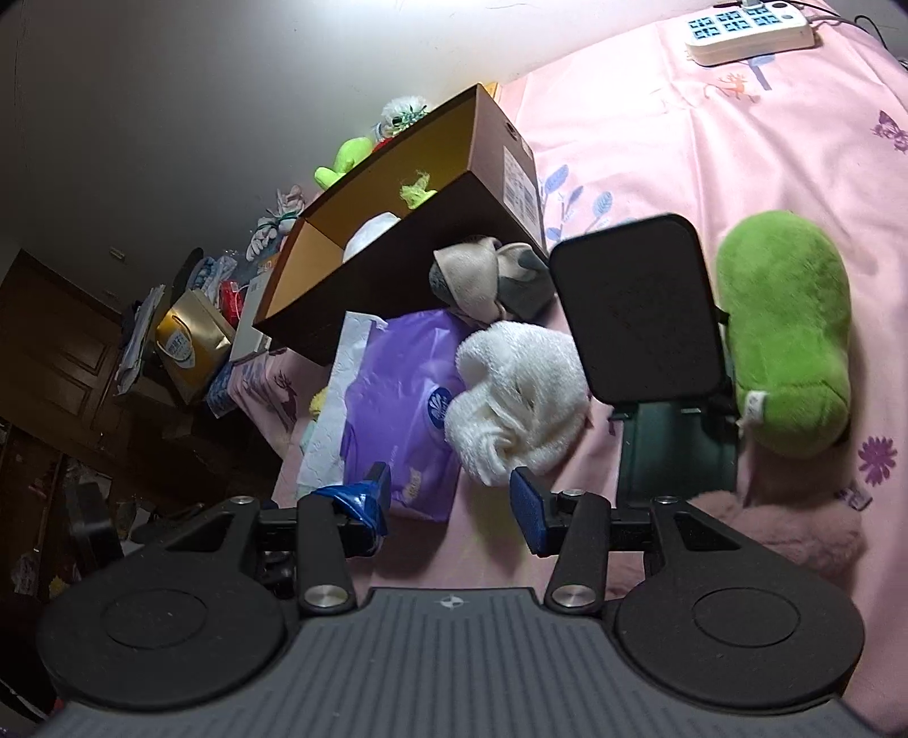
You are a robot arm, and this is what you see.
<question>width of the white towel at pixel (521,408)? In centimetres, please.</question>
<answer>7.9</answer>
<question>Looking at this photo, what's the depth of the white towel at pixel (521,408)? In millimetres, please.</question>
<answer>241</answer>
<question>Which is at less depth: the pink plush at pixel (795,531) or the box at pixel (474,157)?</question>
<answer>pink plush</answer>
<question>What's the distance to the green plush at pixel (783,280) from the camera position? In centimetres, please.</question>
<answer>14.7</answer>
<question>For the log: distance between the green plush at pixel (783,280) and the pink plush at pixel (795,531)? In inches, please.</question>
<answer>4.4</answer>
